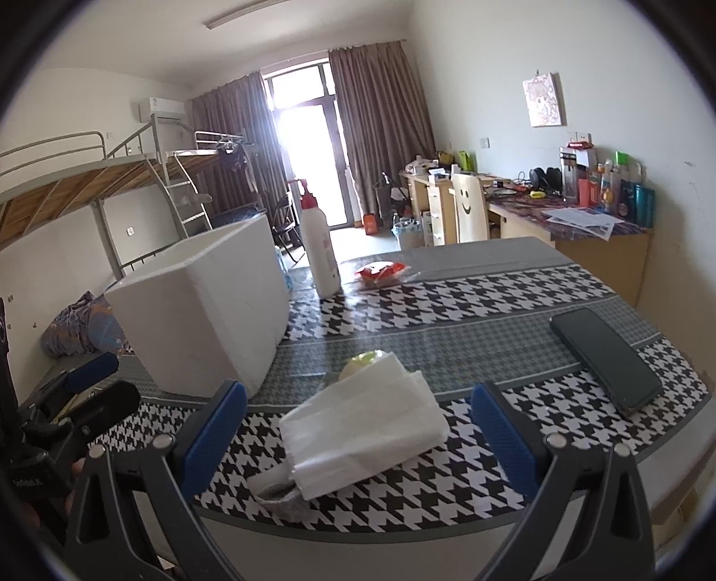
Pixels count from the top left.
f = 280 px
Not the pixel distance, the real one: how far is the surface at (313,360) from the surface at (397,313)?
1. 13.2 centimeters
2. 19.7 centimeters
1.
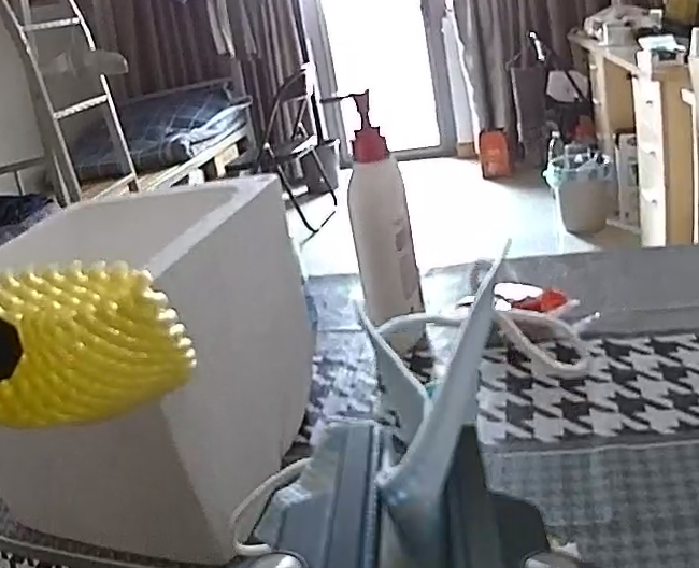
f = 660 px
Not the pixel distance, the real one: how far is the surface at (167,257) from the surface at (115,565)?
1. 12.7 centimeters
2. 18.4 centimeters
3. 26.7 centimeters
2.
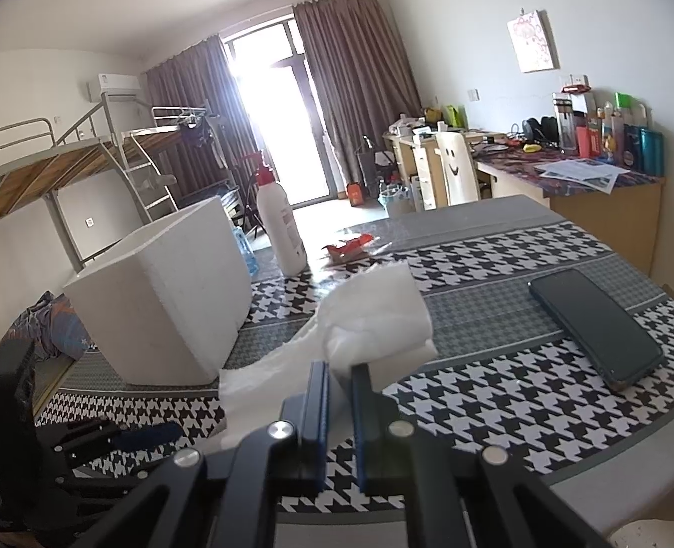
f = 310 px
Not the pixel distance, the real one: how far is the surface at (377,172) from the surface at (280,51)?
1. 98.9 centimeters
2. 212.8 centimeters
2.
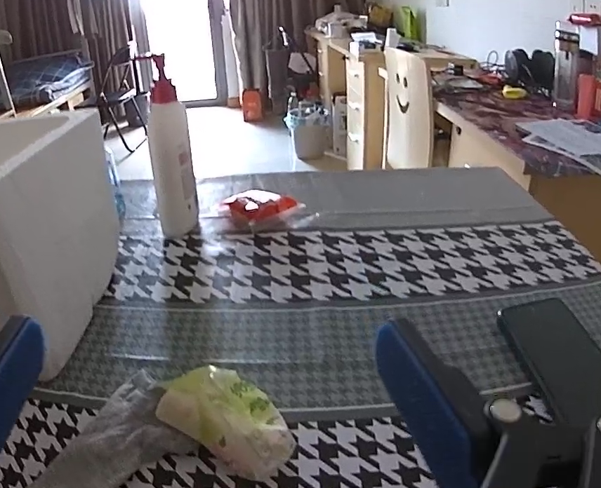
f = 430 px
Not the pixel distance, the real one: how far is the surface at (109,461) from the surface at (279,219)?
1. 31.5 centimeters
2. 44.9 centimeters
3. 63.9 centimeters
1.
